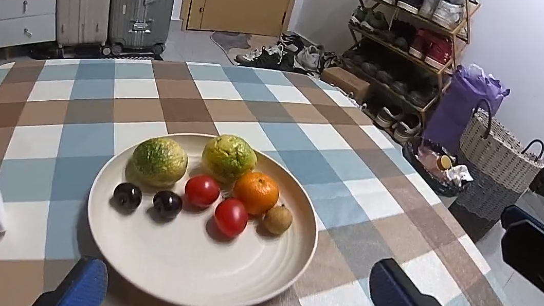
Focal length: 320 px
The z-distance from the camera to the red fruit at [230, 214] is 29.1 centimetres.
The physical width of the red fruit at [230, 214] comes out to 3.1 centimetres.
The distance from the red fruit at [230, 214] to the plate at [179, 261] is 6.4 centimetres.
